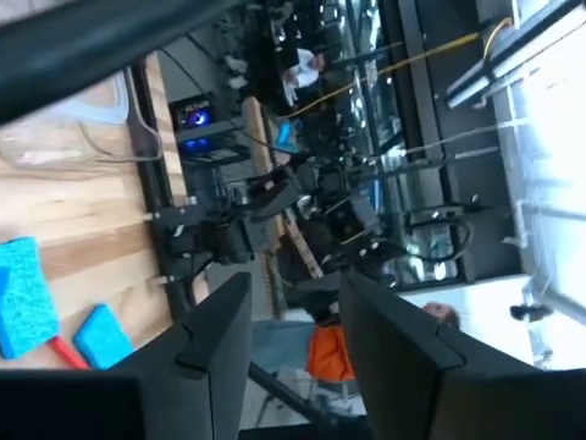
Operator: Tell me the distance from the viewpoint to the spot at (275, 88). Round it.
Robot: 4.1 m.
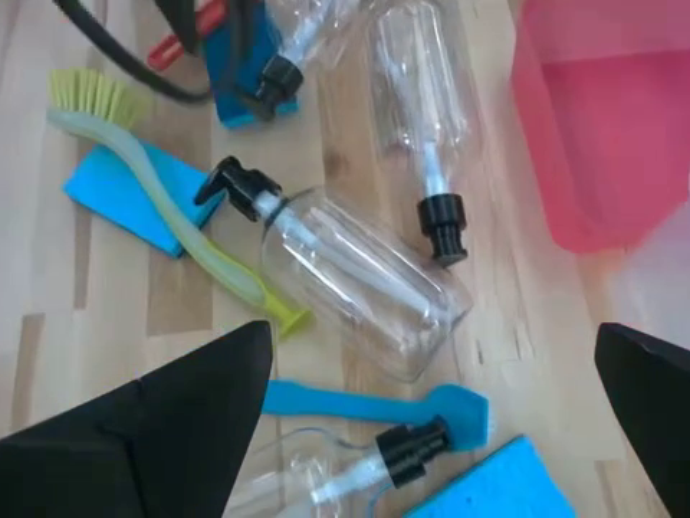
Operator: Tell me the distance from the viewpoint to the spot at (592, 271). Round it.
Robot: 0.3 m.
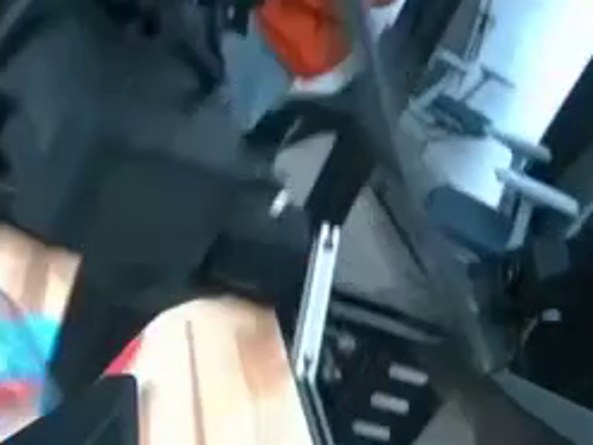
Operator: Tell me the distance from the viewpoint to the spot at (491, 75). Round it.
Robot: 4.0 m.
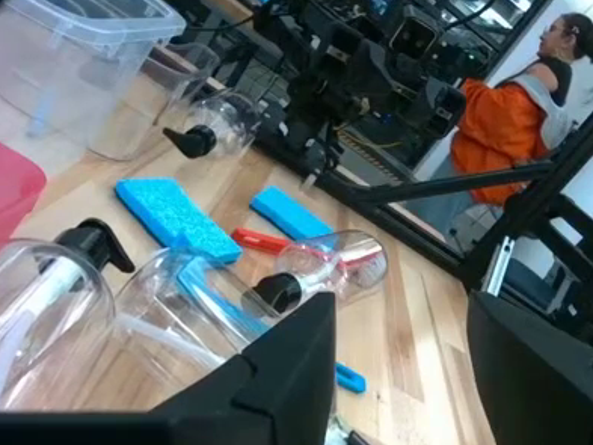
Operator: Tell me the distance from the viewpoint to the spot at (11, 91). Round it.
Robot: 0.3 m.
